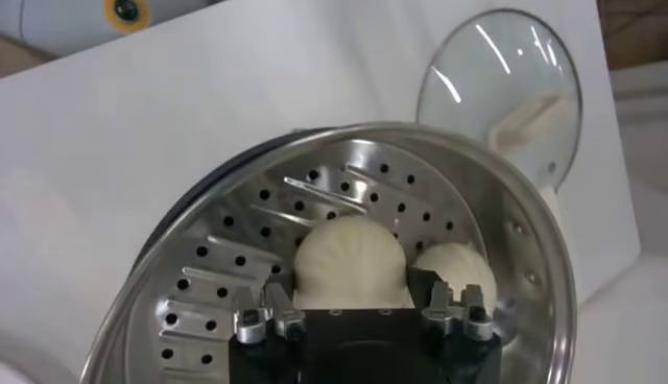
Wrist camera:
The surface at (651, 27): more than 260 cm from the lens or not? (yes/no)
no
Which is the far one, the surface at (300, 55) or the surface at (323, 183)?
surface at (300, 55)
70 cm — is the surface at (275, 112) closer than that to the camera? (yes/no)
yes
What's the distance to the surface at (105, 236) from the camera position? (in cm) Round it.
32
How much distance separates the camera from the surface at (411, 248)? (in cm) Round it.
28
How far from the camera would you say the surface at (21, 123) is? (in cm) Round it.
29
